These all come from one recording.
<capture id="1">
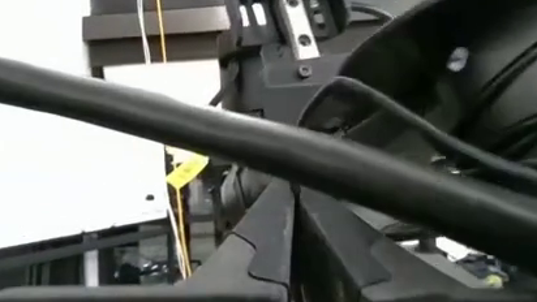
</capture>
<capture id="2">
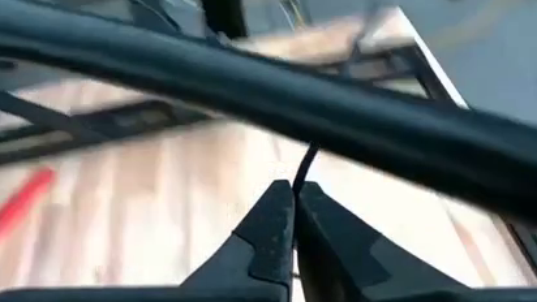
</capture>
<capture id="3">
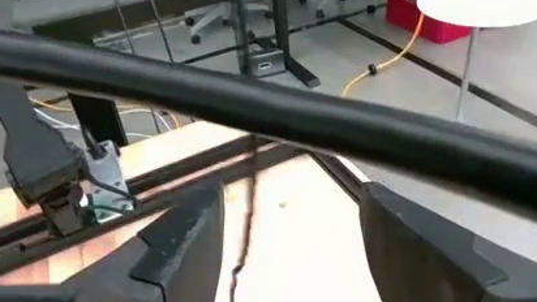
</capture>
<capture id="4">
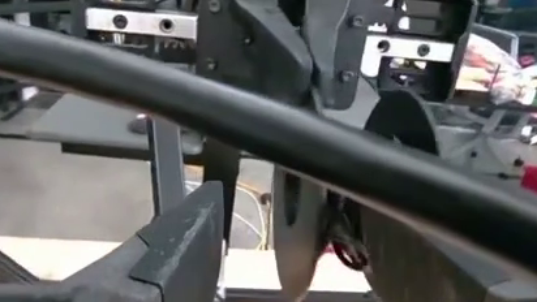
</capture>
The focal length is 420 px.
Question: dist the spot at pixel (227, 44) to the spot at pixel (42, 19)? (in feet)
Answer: 10.4 ft

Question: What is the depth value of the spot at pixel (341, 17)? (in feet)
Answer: 0.5 ft

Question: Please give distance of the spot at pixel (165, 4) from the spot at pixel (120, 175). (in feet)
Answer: 7.8 ft

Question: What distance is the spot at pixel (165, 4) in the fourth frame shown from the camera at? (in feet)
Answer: 0.6 ft

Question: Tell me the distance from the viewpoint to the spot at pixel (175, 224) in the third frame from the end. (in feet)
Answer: 1.8 ft

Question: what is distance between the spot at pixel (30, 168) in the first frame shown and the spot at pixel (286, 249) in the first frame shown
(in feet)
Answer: 8.8 ft

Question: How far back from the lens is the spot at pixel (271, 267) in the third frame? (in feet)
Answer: 1.7 ft

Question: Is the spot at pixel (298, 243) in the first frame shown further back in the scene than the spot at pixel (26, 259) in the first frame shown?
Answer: No

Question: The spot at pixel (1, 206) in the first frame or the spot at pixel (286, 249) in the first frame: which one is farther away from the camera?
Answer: The spot at pixel (1, 206) in the first frame

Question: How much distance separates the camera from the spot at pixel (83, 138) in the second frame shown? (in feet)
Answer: 2.1 ft

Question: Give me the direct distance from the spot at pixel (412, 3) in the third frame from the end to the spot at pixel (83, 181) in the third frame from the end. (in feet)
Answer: 6.4 ft

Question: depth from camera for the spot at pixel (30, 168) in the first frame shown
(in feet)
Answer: 7.8 ft

